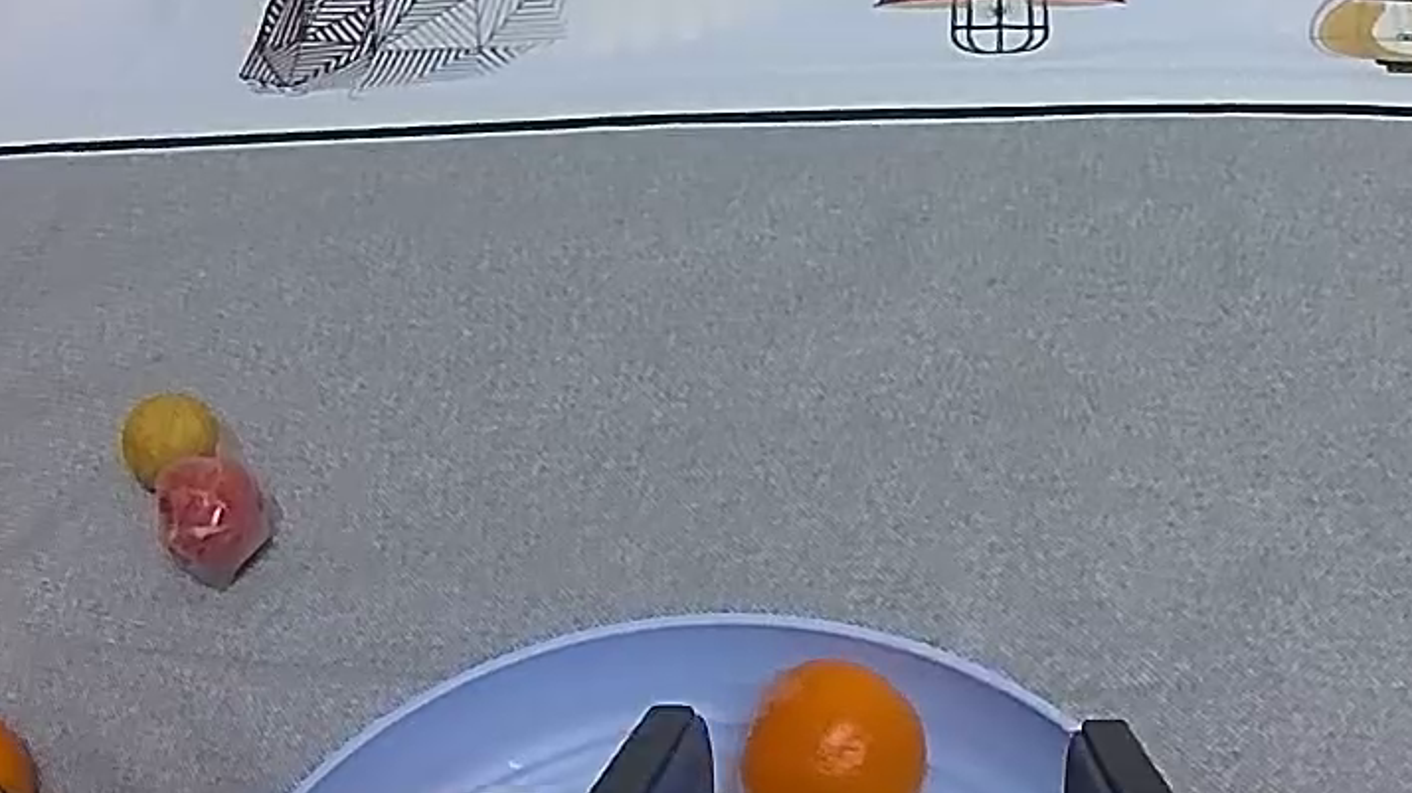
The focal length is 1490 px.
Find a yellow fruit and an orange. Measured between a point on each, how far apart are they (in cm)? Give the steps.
Yellow fruit: at (173, 428), depth ≈ 36.1 cm
Orange: at (831, 768), depth ≈ 26.5 cm
Offset in the image plane ≈ 19.0 cm
Depth offset = 36.1 - 26.5 = 9.6 cm
Total distance = √(offset in the image plane² + depth offset²) = √(19.0² + 9.6²) = 21.3 cm
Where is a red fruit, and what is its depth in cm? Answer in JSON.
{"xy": [216, 527], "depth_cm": 33.4}
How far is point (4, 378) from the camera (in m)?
0.40
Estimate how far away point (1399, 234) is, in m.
0.40
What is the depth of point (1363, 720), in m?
0.29
